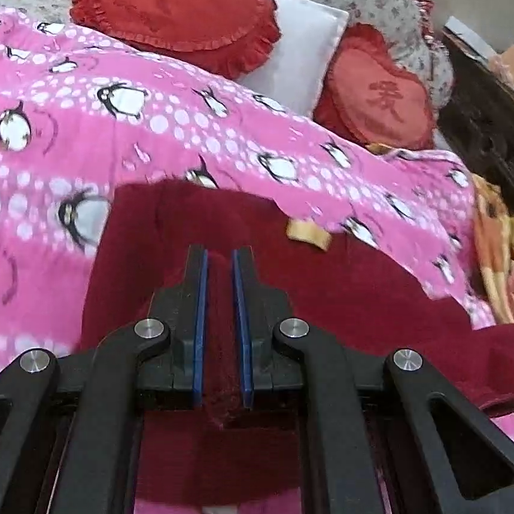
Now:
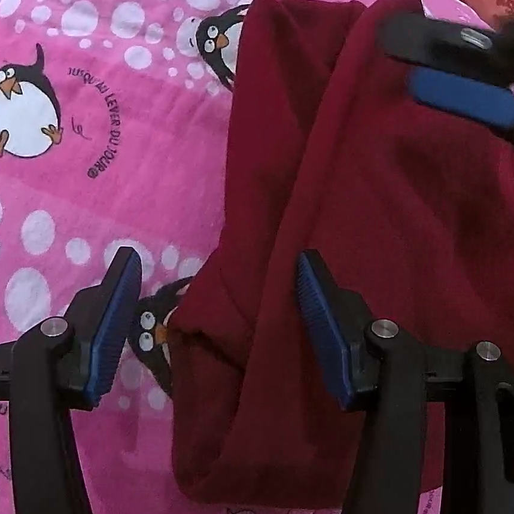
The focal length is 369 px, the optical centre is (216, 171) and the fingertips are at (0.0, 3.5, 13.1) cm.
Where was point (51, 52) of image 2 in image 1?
out of view
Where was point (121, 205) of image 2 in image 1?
[21, 317]
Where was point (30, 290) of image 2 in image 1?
out of view
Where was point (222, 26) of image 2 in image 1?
[73, 204]
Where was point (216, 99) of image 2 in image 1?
[71, 253]
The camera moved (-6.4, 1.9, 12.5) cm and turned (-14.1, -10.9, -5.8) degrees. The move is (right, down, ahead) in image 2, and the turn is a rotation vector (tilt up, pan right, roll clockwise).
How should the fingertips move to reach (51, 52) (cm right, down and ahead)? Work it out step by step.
In image 1: out of view, so can't triangulate
Depth ~ 14.9 cm
Right of the camera ~ -7.5 cm
Down from the camera ~ -5.4 cm
From the fingertips = (right, down, depth) - fingertips = (-7.5, -5.4, 14.9) - (0.0, 3.5, 13.1) = (-7.5, -8.9, 1.8) cm
If I closed now, would that point be between the fingertips? no
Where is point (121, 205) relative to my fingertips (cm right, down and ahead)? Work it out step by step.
In image 1: (21, 317)
Lens distortion: too large to triangulate
Depth ~ 13.6 cm
Right of the camera = (x - centre x) * depth / focal length = (121 - 216) * 13.6 / 369 = -3.5 cm
Down from the camera = (y - centre y) * depth / focal length = (205 - 171) * 13.6 / 369 = 1.3 cm
From the fingertips = (right, down, depth) - fingertips = (-3.5, 1.3, 13.6) - (0.0, 3.5, 13.1) = (-3.5, -2.2, 0.5) cm
If I closed now, would that point be between the fingertips? no
